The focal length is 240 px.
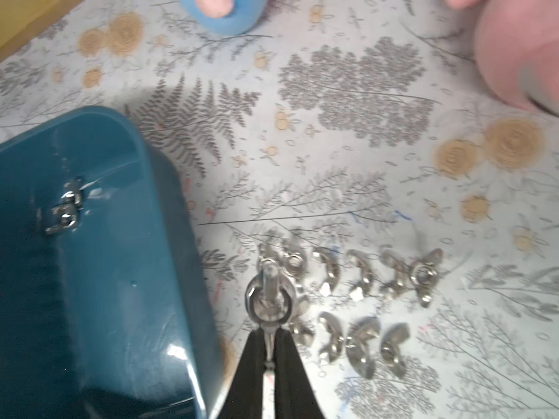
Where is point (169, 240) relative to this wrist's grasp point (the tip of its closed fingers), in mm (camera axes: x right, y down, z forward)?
(-68, -32, 56)

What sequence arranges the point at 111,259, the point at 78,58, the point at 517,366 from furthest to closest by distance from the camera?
the point at 78,58
the point at 111,259
the point at 517,366

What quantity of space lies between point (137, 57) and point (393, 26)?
246mm

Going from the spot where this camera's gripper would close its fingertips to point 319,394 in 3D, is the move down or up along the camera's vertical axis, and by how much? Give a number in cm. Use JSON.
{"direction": "down", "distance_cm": 8.7}

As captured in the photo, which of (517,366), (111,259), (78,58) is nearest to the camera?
(517,366)

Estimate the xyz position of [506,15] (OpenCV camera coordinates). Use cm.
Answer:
(12.8, -10.2, 13.9)

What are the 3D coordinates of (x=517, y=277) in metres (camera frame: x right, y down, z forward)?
(0.173, 0.046, 0.180)

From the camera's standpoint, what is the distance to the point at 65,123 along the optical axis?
0.163 m

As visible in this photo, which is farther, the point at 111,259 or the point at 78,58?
the point at 78,58

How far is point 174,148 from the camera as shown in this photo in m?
0.222

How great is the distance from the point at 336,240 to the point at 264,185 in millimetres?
75

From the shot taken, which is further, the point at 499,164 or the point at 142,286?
the point at 142,286

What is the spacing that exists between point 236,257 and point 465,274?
0.179 meters

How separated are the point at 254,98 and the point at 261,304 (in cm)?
17.8

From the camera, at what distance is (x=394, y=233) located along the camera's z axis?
0.630 feet

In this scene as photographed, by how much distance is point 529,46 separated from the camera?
131 millimetres

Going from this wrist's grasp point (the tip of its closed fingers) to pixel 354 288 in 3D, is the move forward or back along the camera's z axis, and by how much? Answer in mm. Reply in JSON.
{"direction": "forward", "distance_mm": 95}

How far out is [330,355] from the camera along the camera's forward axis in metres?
0.190

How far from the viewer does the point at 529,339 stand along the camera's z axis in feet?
0.576

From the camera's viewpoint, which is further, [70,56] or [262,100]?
[70,56]

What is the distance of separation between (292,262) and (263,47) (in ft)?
0.608

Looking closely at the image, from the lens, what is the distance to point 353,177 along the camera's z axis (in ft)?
0.655

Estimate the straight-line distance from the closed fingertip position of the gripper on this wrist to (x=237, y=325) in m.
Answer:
0.119

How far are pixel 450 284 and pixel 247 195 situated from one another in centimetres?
17.2

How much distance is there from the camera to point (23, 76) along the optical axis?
253mm

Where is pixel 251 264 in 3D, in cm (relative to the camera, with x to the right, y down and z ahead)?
(-2.5, 4.5, 20.4)

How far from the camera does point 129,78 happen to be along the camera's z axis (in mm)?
235
